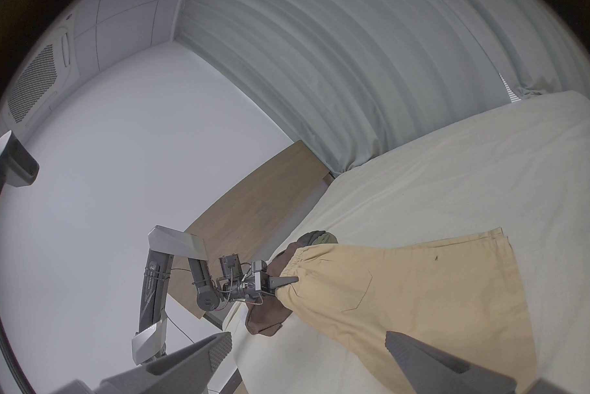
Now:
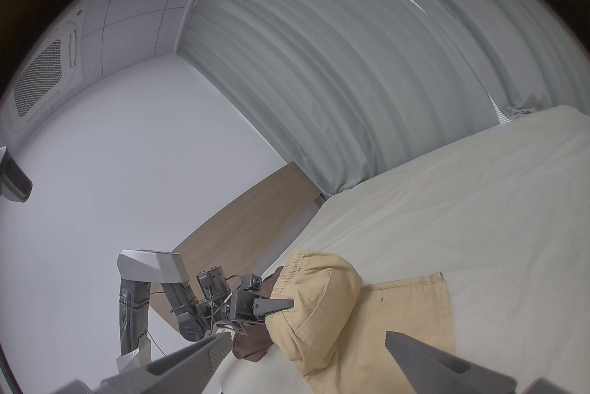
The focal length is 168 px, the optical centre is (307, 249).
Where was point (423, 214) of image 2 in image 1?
[436, 187]
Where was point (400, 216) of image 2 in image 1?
[413, 189]
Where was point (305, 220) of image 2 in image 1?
[314, 199]
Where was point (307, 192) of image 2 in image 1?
[315, 171]
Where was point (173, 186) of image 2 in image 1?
[180, 170]
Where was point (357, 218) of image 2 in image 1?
[369, 194]
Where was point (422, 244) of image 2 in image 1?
[437, 215]
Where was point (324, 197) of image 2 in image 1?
[333, 176]
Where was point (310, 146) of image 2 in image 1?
[317, 123]
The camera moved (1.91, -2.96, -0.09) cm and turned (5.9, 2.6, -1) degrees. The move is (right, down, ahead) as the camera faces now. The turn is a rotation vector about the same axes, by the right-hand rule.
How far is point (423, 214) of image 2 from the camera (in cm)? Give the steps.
In image 1: (436, 187)
Lens distortion: too large to triangulate
Estimated depth ≈ 44.0 cm
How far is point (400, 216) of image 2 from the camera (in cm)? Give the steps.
In image 1: (413, 189)
Lens distortion: too large to triangulate
Estimated depth ≈ 52.2 cm
